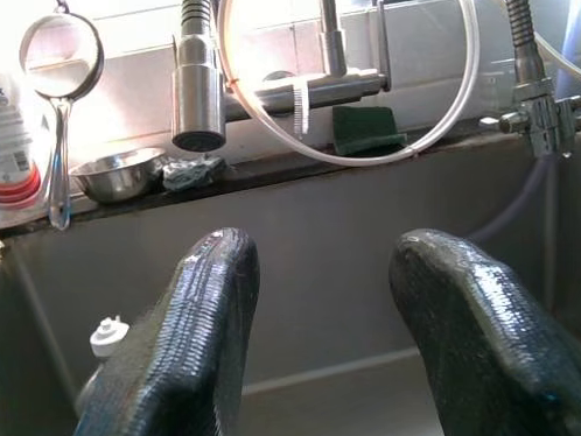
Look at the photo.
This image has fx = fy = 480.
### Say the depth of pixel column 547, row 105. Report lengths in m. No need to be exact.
about 0.33 m

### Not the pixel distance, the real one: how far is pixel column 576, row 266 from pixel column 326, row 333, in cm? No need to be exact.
about 26 cm

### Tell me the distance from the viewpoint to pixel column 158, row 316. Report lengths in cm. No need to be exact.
about 7 cm

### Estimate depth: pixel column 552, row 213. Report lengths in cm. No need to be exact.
about 47 cm

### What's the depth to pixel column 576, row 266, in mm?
about 458 mm

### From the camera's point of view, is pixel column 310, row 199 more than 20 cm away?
yes

